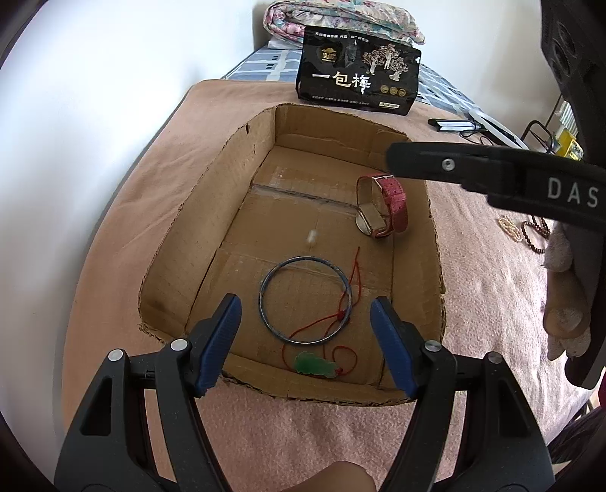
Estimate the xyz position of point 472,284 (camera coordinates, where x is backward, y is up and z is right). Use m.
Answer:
(-0.197, -0.049, 0.179)

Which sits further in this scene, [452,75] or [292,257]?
[452,75]

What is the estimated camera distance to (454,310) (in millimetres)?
182

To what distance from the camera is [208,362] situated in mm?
71

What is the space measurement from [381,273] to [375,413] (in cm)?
12.0

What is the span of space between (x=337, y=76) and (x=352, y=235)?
309mm

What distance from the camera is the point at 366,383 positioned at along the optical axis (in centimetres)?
14.2

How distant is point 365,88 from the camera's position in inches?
14.10

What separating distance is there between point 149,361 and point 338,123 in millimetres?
272

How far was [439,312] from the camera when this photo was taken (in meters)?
0.117

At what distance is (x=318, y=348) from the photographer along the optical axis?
0.156 meters

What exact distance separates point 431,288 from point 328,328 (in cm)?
7.9

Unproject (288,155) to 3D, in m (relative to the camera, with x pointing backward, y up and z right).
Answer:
(-0.270, 0.100, -0.019)

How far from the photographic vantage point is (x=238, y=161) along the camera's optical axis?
20.8 centimetres

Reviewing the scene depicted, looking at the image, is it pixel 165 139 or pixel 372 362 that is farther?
pixel 165 139

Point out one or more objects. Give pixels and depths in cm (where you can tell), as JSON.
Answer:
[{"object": "small white bead", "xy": [312, 232], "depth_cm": 21.2}, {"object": "green pendant", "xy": [316, 365], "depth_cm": 14.7}, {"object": "blue-grey bangle", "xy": [305, 300]}, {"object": "open cardboard box", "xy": [212, 197], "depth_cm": 17.7}, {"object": "red cord", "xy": [341, 315]}, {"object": "red-strapped watch", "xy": [384, 210]}]

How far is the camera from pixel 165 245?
0.423ft

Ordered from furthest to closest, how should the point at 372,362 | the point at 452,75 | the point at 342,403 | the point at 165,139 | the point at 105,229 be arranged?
the point at 452,75 → the point at 165,139 → the point at 105,229 → the point at 372,362 → the point at 342,403
